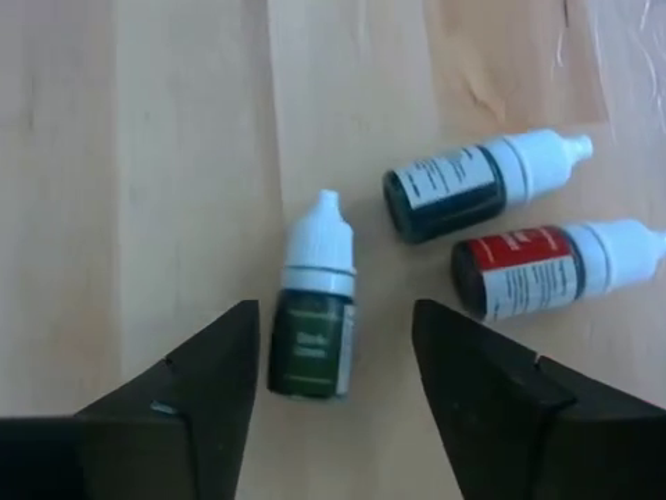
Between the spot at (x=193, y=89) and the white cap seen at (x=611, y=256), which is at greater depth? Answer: The spot at (x=193, y=89) is the farther one.
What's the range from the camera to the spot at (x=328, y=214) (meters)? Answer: I'd say 0.110 m.
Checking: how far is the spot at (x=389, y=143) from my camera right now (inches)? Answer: Its depth is about 4.8 in.
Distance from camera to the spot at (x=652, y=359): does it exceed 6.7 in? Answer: no
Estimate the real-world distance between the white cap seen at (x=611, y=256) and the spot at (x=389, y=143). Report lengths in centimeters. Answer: Just about 5.8 cm.
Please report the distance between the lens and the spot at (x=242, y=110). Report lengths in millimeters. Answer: Roughly 125 mm from the viewpoint.
